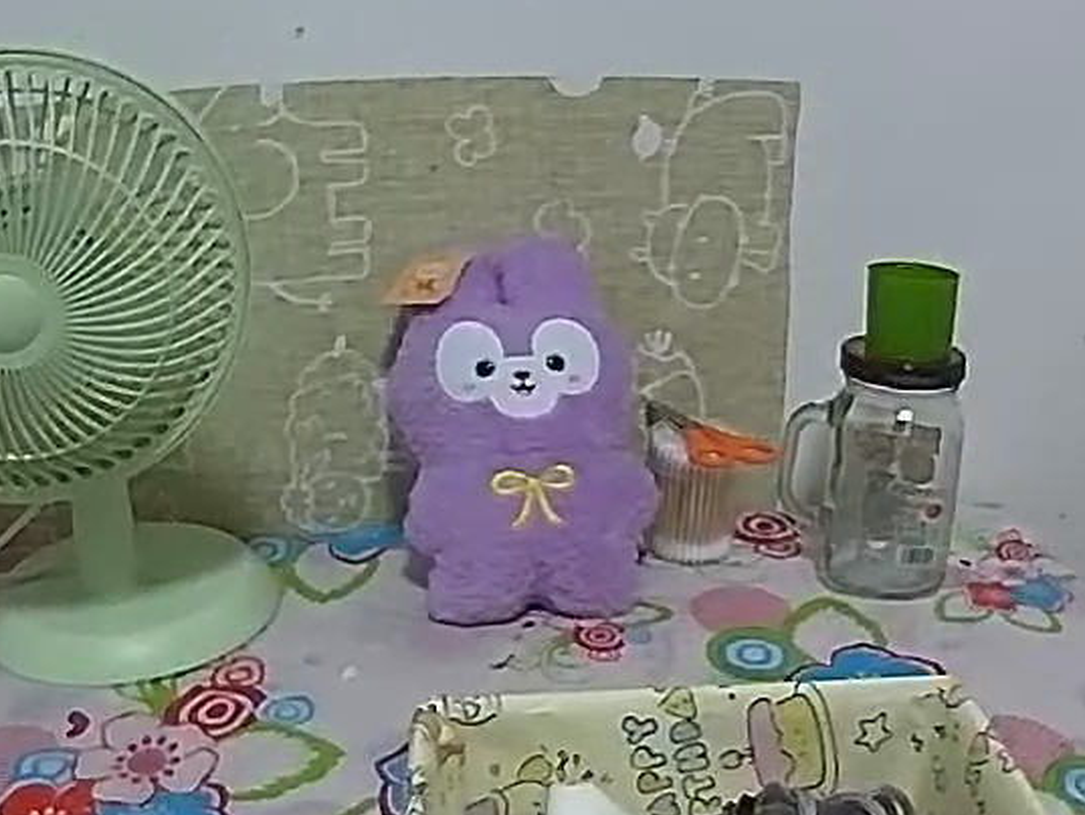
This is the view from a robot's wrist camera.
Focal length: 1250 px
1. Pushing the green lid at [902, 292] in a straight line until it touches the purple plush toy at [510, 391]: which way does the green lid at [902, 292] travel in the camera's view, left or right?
Left.
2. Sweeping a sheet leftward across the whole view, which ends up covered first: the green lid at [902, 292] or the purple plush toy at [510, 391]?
The green lid.
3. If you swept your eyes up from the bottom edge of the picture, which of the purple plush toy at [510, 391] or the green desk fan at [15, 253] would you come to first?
The purple plush toy.
